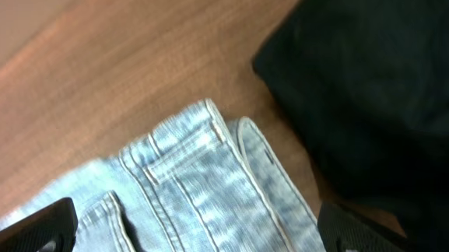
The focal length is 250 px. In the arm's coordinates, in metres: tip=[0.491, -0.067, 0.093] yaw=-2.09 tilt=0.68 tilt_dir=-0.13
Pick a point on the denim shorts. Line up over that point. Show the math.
Denim shorts: at (194, 197)
Going straight down, the gripper lands at: (241, 191)
Offset right in the image ≈ -0.035 m
Offset up in the image ≈ -0.005 m
Image right, in the arm's axes = (cos(yaw), sin(yaw)) = (cos(-2.09), sin(-2.09)) = (-0.496, -0.868)
Image up, in the arm's axes = (-sin(yaw), cos(yaw)) = (0.868, -0.496)
Move = offset right × image right + offset up × image up = -0.035 × (-0.496, -0.868) + (-0.005) × (0.868, -0.496) = (0.013, 0.033) m
New position = tip + move = (0.491, -0.067) + (0.013, 0.033) = (0.504, -0.034) m
Distance to move = √(0.013² + 0.033²) = 0.035 m
Lined up already (within 0.02 m)? 0.035 ≥ 0.02, so no
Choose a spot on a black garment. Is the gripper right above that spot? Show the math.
Black garment: at (355, 61)
Going straight down, the gripper lands at: (241, 191)
Offset right in the image ≈ 0.064 m
Offset up in the image ≈ 0.064 m
Image right, in the arm's axes = (cos(yaw), sin(yaw)) = (cos(-2.09), sin(-2.09)) = (-0.496, -0.868)
Image up, in the arm's axes = (-sin(yaw), cos(yaw)) = (0.868, -0.496)
Move = offset right × image right + offset up × image up = 0.064 × (-0.496, -0.868) + 0.064 × (0.868, -0.496) = (0.024, -0.087) m
New position = tip + move = (0.491, -0.067) + (0.024, -0.087) = (0.515, -0.154) m
Distance to move = √(0.024² + (-0.087)²) = 0.090 m
Lined up (within 0.02 m)? 0.090 ≥ 0.02, so no
